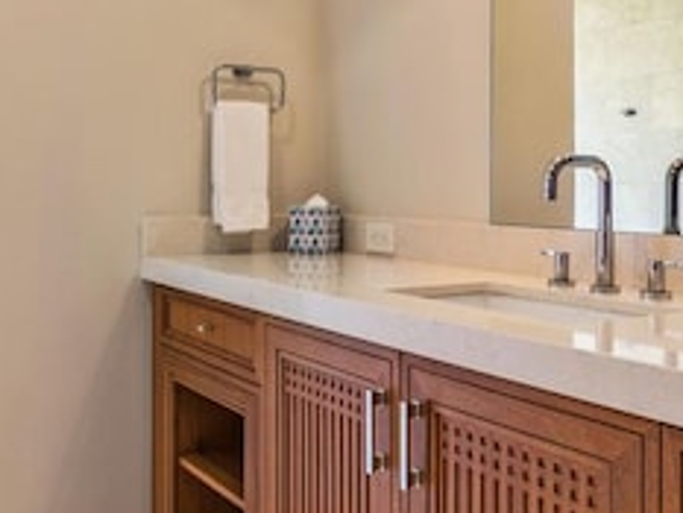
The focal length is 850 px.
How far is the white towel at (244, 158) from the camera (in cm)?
230.1
